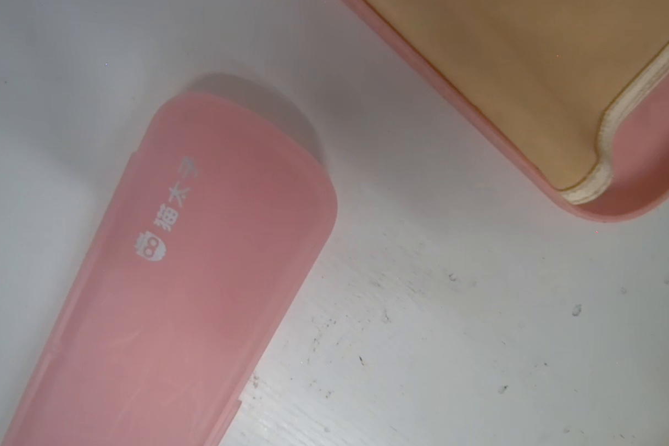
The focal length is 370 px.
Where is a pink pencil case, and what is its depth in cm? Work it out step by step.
Location: (156, 341)
Endpoints: (67, 298), (242, 391)
Span in the image = sqrt((242 - 67)^2 + (391 - 298)^2) = 198 px
True span ≈ 7.8 cm
Distance from the camera = focal length * true span / span in the image = 370 * 7.8 / 198 = 14.6 cm
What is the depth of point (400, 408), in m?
0.178
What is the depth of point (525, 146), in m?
0.133
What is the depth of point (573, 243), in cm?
16.5
